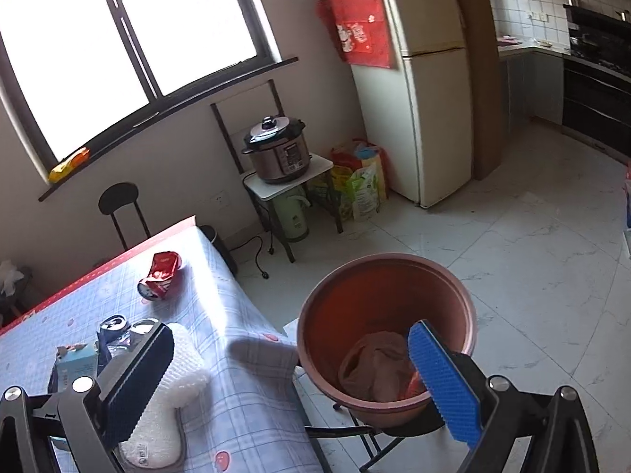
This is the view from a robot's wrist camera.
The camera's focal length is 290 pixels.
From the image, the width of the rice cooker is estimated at 0.275 m.
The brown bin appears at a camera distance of 0.493 m.
